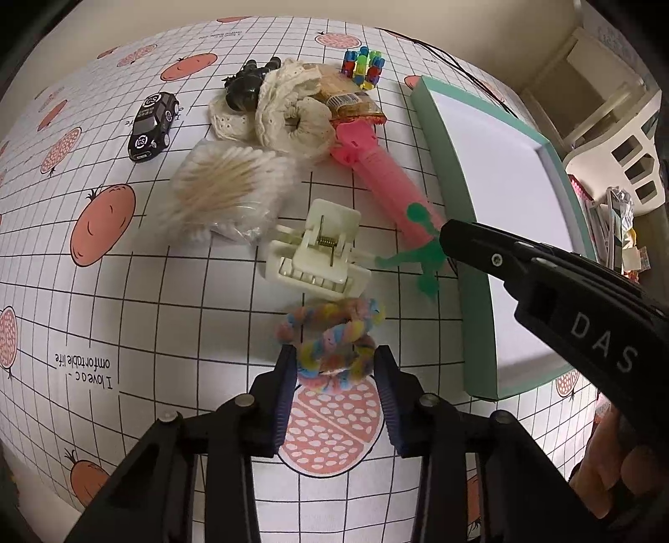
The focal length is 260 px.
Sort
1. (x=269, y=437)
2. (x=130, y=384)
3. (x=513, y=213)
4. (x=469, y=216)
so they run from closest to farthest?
(x=269, y=437)
(x=130, y=384)
(x=469, y=216)
(x=513, y=213)

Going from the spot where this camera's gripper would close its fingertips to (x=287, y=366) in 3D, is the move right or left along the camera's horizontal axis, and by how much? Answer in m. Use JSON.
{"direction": "left", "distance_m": 0.018}

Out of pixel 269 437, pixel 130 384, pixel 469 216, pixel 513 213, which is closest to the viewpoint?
pixel 269 437

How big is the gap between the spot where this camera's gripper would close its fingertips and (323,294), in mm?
32

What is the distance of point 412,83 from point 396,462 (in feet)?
1.194

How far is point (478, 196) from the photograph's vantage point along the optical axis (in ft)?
0.612

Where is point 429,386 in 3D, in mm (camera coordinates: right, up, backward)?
(60, -62, -144)

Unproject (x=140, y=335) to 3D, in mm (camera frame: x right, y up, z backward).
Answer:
(-114, -28, -119)

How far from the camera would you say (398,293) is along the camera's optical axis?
6.05 inches

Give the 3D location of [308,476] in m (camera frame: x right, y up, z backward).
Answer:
(-0.014, -0.109, -0.119)

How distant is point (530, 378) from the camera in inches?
6.16

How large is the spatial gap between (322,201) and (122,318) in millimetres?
137

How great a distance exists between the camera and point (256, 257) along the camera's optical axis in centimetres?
14.3

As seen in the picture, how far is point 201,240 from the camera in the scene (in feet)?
0.447

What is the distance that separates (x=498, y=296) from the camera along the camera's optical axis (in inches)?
6.60

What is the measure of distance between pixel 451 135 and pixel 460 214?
11.1 cm

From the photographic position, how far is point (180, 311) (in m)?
0.127

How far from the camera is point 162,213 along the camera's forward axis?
0.114 meters

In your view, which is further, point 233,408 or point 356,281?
point 356,281

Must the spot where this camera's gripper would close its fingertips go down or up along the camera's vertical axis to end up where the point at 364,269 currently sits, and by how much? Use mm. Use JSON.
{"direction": "up", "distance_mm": 43}

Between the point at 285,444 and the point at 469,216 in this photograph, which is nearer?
the point at 285,444

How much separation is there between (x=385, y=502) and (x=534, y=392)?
6.02 inches

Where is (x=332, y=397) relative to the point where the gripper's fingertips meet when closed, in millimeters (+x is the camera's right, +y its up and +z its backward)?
(0, -25, -2)

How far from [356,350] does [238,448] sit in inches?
2.76

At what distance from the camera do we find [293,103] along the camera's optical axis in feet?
0.478

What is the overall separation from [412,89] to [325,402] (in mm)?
312

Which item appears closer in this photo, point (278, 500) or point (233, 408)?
point (233, 408)
